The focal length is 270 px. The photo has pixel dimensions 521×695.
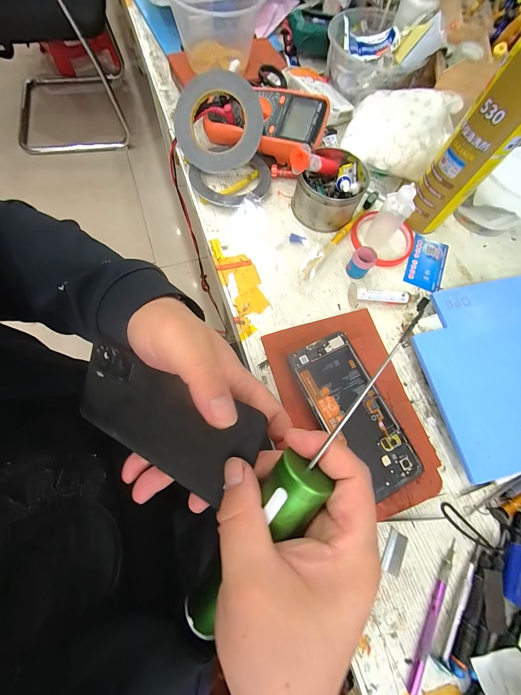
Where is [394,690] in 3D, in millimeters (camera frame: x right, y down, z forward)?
(122, 313, 248)

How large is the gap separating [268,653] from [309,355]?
223 mm

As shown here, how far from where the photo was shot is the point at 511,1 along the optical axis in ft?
1.442

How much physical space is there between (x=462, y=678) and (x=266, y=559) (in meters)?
0.278

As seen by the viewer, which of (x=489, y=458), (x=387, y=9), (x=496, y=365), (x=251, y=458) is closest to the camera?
(x=251, y=458)

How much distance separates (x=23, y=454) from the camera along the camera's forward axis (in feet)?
0.681

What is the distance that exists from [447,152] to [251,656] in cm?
47.4

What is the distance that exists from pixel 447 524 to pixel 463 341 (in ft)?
0.688

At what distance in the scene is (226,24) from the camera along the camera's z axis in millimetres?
488

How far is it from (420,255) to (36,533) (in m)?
0.529

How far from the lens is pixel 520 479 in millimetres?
307

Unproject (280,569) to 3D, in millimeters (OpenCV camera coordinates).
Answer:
(10, 107, 131)

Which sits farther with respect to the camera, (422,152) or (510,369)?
(422,152)

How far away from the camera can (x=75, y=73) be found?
1640 mm

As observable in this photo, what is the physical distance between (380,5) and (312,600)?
830mm

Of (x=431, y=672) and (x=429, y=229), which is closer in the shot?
(x=431, y=672)

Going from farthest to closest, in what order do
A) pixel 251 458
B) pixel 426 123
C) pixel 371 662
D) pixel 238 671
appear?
pixel 426 123 → pixel 371 662 → pixel 251 458 → pixel 238 671

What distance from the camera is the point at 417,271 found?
39.3 cm

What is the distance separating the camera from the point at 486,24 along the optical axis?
427 millimetres

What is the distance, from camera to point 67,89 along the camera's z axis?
1586 mm

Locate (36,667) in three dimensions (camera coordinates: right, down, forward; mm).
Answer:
(-140, 201, 171)

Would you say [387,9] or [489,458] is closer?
[489,458]

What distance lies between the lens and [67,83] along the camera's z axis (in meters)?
1.593
